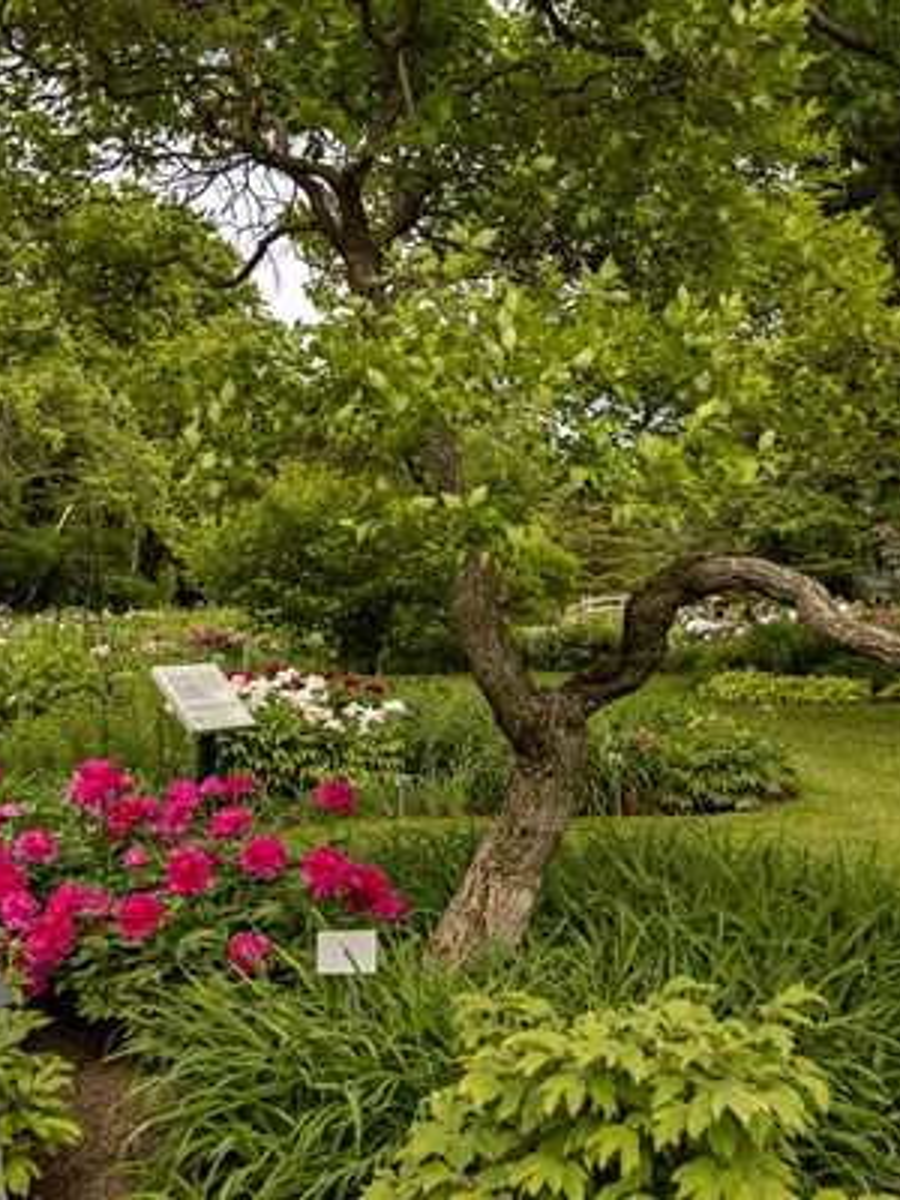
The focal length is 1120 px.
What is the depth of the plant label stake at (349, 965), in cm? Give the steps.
Edges: (358, 930), (358, 1015)
True size: about 21.6 cm
Apparent size = 1015 - 930 = 85 px
Distance = focal length * true size / apparent size = 1120 * 21.6 / 85 = 284.6 cm
